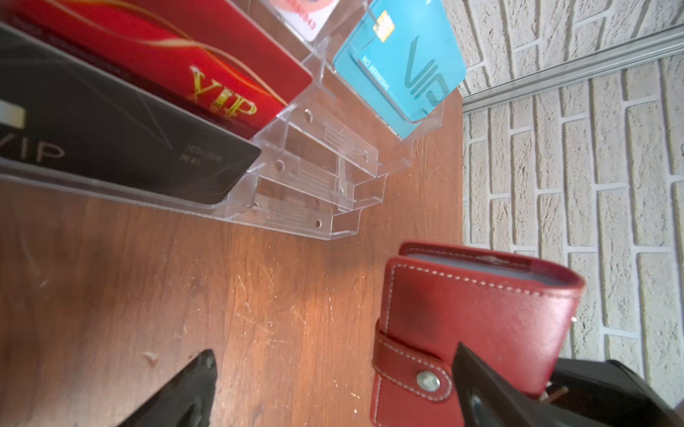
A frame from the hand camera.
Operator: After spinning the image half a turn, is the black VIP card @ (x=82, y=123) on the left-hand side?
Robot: no
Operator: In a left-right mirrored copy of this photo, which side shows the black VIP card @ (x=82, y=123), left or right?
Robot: right
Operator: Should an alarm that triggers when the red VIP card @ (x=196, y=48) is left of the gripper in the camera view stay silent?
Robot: no
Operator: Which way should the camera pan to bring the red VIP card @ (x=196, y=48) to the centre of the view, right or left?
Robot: left
